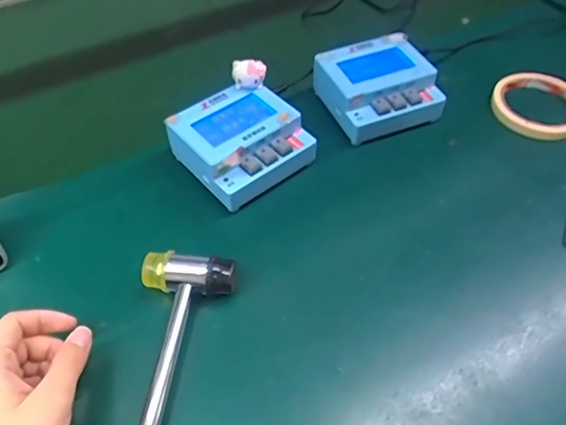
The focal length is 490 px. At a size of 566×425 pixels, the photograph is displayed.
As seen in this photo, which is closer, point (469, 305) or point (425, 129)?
point (425, 129)

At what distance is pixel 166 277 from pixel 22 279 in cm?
12.9

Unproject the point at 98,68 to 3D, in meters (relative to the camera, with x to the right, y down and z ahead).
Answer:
(-0.314, -0.246, 0.829)

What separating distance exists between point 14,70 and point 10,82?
21mm

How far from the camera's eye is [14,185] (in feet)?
2.81

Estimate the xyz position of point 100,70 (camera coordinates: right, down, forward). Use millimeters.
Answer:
(-312, -244, 833)

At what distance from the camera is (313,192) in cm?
52.2

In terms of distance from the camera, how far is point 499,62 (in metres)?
0.69

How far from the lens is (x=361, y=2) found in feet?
2.25

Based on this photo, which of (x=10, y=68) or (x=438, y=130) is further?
(x=10, y=68)

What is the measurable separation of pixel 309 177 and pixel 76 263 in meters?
0.24

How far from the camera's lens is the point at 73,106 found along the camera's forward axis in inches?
33.72

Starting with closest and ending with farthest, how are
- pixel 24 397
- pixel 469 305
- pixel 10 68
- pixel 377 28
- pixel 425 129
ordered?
pixel 24 397, pixel 425 129, pixel 469 305, pixel 377 28, pixel 10 68

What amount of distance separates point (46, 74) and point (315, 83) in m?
0.53

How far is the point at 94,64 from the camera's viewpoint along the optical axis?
82.6cm

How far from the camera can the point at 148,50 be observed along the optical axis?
0.81m

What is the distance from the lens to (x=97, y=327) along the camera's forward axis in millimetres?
368

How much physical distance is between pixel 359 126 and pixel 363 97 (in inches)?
1.12

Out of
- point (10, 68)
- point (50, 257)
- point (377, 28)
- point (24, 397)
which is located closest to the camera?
point (24, 397)

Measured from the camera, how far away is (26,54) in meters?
0.79

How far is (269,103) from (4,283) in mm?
277

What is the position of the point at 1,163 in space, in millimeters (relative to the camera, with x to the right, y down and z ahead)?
(-481, -85, 832)

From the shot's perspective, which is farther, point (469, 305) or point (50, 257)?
point (469, 305)
